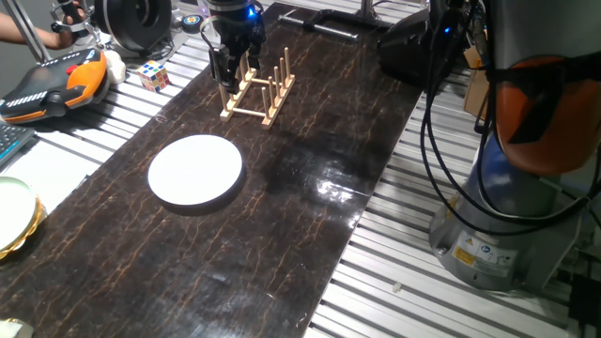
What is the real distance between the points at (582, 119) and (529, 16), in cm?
12.2
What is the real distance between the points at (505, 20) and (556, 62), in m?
0.071
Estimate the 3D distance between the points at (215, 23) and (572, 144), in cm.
54.3
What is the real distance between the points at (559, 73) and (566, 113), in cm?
4.3
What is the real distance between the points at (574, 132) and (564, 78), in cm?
6.0
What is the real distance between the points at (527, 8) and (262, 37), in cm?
48.7
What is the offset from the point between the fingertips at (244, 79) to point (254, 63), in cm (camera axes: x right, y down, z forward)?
1.6, -3.5, 1.9
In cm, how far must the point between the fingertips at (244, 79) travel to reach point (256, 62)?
4.4
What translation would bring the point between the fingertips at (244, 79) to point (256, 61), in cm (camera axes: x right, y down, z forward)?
2.2, -3.7, 1.2
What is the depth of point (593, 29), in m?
0.427
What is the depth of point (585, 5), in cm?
41.9
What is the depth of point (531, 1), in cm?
43.9
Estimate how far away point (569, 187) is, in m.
0.498
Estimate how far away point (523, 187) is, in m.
0.534
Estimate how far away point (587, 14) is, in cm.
42.3
